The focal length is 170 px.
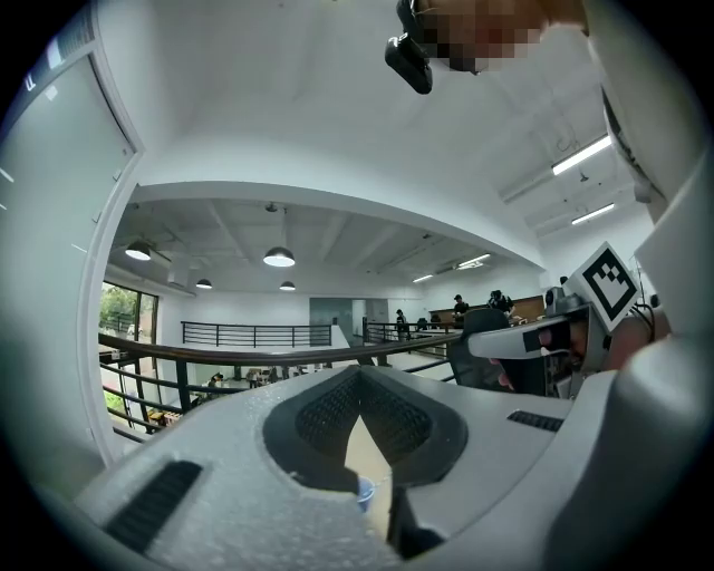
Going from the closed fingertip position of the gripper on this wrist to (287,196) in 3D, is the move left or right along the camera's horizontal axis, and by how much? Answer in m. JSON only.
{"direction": "left", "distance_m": 0.586}

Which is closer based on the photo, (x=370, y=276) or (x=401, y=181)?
(x=401, y=181)

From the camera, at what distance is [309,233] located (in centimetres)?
477.4

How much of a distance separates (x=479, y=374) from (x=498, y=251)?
103.46 inches

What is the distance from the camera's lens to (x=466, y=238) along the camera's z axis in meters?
2.029

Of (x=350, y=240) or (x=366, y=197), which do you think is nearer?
(x=366, y=197)

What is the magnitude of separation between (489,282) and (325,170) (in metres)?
7.087

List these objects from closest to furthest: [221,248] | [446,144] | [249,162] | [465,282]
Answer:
[249,162] → [446,144] → [221,248] → [465,282]

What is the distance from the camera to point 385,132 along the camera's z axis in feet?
5.683

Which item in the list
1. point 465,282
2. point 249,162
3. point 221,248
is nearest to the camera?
point 249,162

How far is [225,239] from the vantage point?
13.315 ft

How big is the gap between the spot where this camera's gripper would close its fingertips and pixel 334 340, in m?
6.879

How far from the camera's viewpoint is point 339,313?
7.407m

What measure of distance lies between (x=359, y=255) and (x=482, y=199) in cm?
438.7

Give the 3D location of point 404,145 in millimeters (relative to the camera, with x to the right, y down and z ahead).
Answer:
(612, -1829, 1809)

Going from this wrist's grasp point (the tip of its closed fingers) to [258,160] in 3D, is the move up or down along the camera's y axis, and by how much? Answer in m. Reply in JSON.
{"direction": "up", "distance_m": 1.085}

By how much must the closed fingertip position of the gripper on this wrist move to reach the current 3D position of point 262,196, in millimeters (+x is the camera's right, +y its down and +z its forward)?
(-786, -769, 1072)

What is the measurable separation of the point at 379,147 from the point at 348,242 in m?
3.781

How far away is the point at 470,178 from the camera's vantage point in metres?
2.338

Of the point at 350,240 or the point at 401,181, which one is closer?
the point at 401,181

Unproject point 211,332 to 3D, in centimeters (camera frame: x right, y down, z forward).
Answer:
(-544.3, 182.0, 497.5)

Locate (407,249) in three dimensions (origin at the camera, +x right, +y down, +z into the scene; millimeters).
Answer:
(1763, -1237, 5761)

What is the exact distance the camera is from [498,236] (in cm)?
229.0

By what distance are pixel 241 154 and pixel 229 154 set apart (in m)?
0.112

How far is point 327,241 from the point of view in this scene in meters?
5.231

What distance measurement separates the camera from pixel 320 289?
272.43 inches

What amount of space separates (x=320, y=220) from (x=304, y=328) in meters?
4.461
